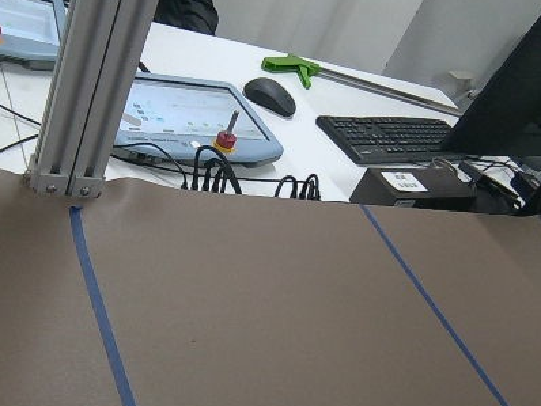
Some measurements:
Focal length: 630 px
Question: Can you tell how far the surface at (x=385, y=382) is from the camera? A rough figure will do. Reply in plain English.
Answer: From the viewpoint of this photo, the surface at (x=385, y=382) is 0.60 m away.

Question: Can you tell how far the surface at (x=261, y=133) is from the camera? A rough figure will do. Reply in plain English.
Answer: From the viewpoint of this photo, the surface at (x=261, y=133) is 1.07 m away.

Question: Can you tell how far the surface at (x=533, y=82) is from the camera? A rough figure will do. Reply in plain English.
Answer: From the viewpoint of this photo, the surface at (x=533, y=82) is 1.05 m away.

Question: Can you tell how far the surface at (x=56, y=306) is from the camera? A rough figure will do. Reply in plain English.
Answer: From the viewpoint of this photo, the surface at (x=56, y=306) is 0.51 m away.

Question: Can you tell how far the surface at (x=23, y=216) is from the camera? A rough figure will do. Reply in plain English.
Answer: From the viewpoint of this photo, the surface at (x=23, y=216) is 0.58 m away.

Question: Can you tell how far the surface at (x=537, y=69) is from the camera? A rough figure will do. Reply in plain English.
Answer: From the viewpoint of this photo, the surface at (x=537, y=69) is 1.03 m away.

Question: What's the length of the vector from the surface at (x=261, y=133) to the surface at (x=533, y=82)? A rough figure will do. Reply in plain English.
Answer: The distance from the surface at (x=261, y=133) to the surface at (x=533, y=82) is 0.45 m.

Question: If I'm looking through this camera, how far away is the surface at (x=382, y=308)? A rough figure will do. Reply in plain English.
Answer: The range from the camera to the surface at (x=382, y=308) is 0.70 m.

